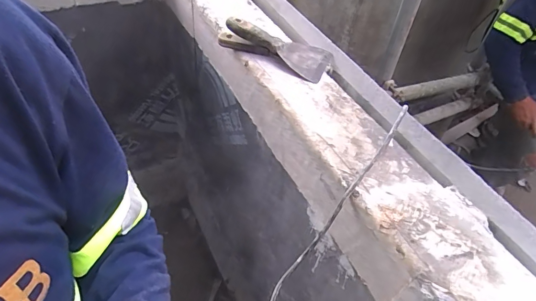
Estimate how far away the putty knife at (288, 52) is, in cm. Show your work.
Opposite edges: (226, 20), (325, 69)
Actual size across the line of sight ~ 20.3 cm
Size in pixels = sqrt((325 - 226)**2 + (69 - 20)**2) = 110 px
Focal length ~ 370 px
Distance from the camera = focal length * actual size / size in pixels = 370 * 20.3 / 110 = 68.3 cm
